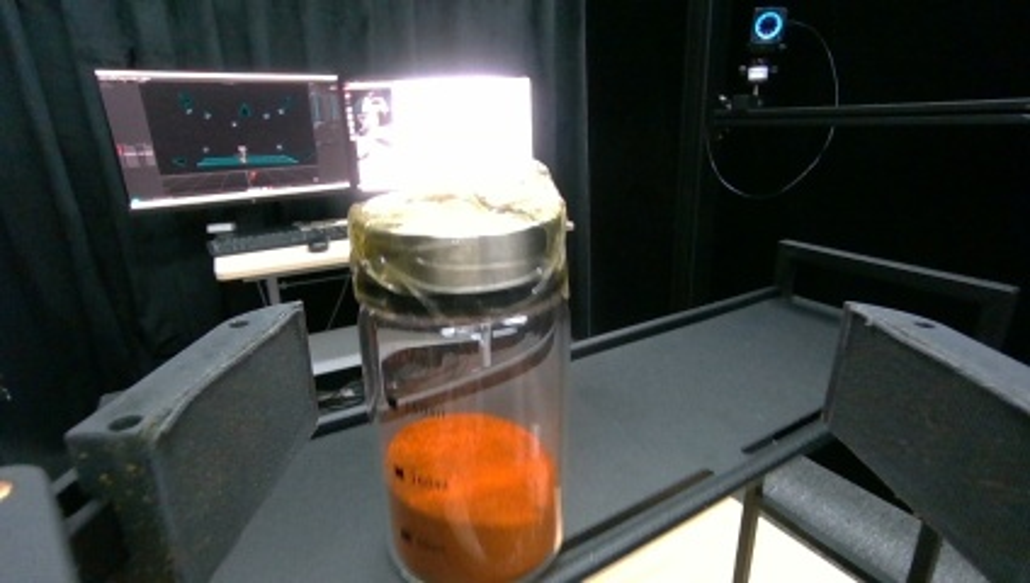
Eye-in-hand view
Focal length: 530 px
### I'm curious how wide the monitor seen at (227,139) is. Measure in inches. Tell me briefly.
About 13.2 in across.

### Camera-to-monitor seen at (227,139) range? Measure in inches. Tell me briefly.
Its depth is about 54.6 in.

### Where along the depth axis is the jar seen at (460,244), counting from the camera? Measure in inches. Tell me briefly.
Approximately 4.3 in.

